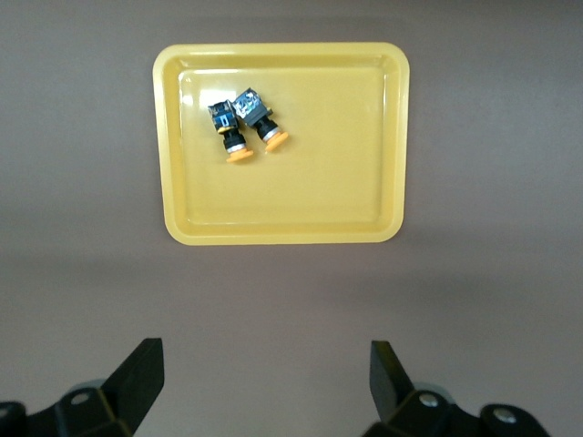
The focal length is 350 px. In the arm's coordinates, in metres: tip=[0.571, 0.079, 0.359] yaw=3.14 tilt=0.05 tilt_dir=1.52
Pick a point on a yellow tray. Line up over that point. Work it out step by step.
Yellow tray: pixel (331, 186)
Where the gripper would land: (284, 220)
Error right in the image: about 0.069 m
Error up in the image: about 0.050 m
Image right, in the arm's axes = (cos(yaw), sin(yaw)) = (cos(3.14), sin(3.14)) = (-1.000, 0.002)
Image up, in the arm's axes = (-sin(yaw), cos(yaw)) = (-0.002, -1.000)
Move = error right * image right + error up * image up = 0.069 * (-1.000, 0.002) + 0.050 * (-0.002, -1.000) = (-0.069, -0.050) m
Target = tip + move = (0.571, 0.079) + (-0.069, -0.050) = (0.502, 0.029) m
Length of the move = sqrt((-0.069)^2 + (-0.050)^2) = 0.085 m
Lined up already (within 0.02 m)? 0.085 >= 0.02, so no
